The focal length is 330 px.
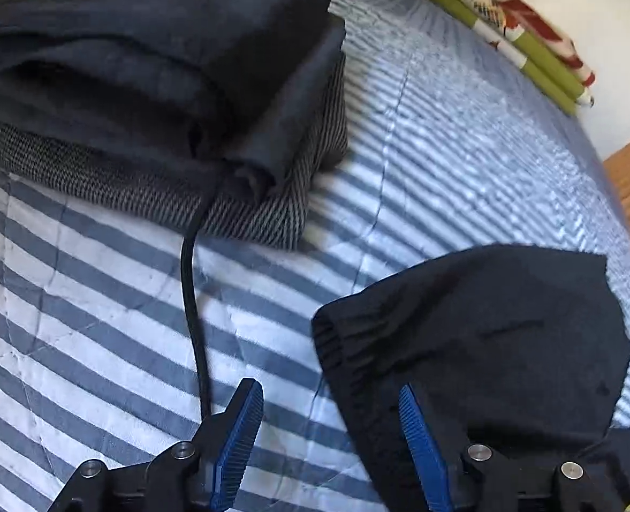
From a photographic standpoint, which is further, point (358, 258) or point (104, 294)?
point (358, 258)

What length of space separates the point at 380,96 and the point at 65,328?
304 mm

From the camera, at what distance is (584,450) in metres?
0.184

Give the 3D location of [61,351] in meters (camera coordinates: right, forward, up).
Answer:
(-0.111, 0.108, -0.036)

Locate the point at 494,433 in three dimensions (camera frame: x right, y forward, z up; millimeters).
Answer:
(114, 164, -109)

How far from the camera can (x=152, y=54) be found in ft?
0.296

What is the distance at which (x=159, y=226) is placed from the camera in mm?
151

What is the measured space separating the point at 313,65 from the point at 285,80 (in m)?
0.028

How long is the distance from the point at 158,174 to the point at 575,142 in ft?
3.763

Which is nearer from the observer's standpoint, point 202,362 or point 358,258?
point 202,362

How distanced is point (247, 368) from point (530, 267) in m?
0.260

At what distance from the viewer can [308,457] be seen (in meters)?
0.127

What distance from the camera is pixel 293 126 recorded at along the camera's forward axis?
5.80 inches

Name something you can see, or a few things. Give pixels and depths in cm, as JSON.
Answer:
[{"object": "black drawstring", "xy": [193, 303], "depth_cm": 13.7}]

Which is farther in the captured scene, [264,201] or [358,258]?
[358,258]

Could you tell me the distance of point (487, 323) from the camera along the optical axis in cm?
20.2

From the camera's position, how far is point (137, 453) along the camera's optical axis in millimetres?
102

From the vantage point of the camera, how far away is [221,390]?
0.128 m
